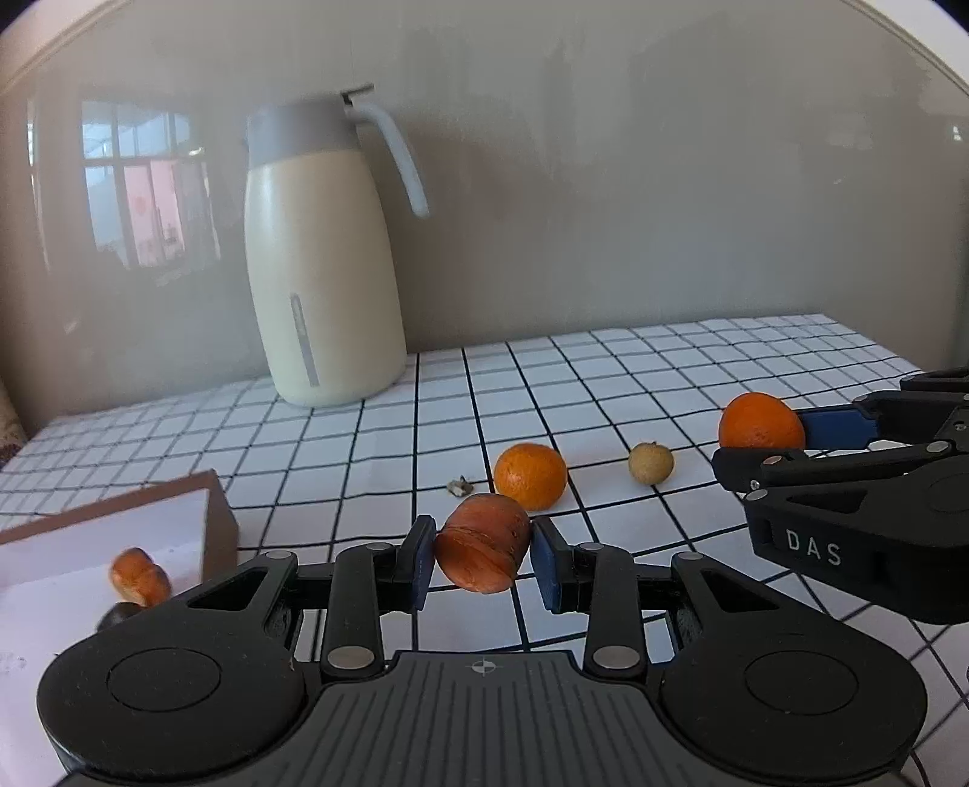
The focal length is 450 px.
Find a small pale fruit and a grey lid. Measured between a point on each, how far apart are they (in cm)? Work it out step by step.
Small pale fruit: pixel (651, 460), depth ≈ 24.9 cm
Grey lid: pixel (310, 124), depth ≈ 28.4 cm
Offset across the image ≈ 34.6 cm
Depth offset = 28.4 - 24.9 = 3.5 cm
Straight-line distance = √(offset across the image² + depth offset²) = √(34.6² + 3.5²) = 34.8 cm
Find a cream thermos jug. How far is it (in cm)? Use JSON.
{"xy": [318, 247], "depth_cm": 32.2}
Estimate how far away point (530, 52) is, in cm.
35.4
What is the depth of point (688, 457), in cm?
27.9
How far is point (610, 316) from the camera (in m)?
0.502
